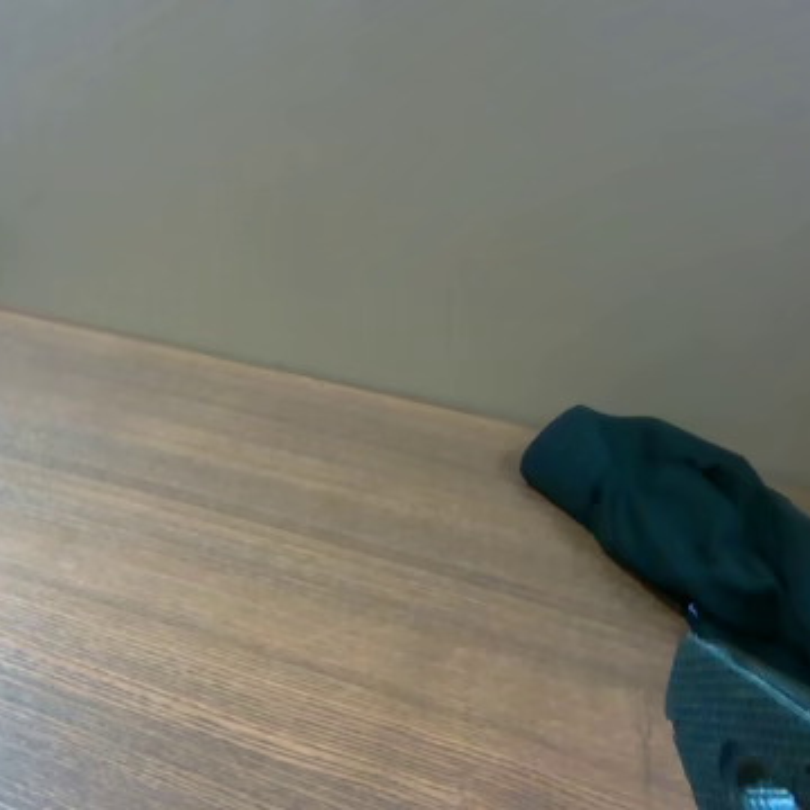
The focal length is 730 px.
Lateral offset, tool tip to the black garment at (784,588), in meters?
Just about 0.228 m to the right.
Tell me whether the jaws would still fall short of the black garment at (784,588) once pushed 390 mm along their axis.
No
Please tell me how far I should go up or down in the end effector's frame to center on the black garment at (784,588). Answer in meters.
Shift 0.168 m down.
